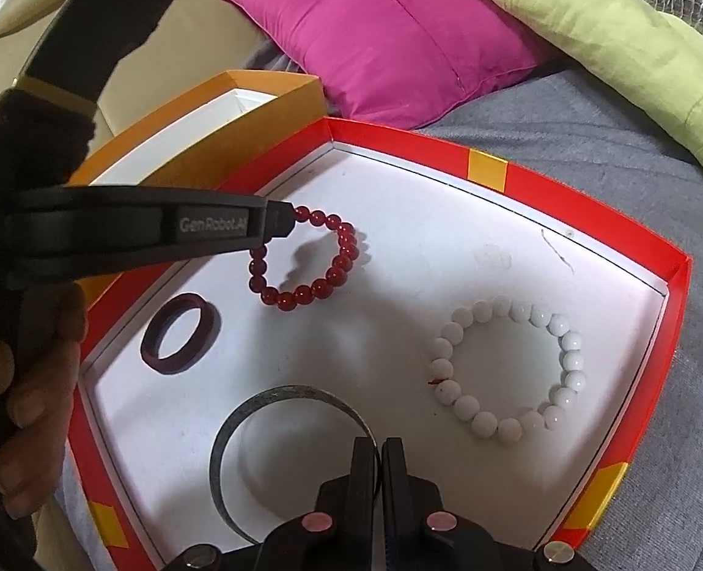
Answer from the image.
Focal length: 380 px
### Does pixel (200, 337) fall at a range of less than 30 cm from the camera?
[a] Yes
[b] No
a

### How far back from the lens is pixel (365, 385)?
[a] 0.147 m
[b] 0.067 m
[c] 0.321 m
a

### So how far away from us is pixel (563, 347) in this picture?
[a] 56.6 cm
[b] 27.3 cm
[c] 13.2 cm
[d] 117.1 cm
c

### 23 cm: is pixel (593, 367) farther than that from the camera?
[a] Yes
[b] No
b

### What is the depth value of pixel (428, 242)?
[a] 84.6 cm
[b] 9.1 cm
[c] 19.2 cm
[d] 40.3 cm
c

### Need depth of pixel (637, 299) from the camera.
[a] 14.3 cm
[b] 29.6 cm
a

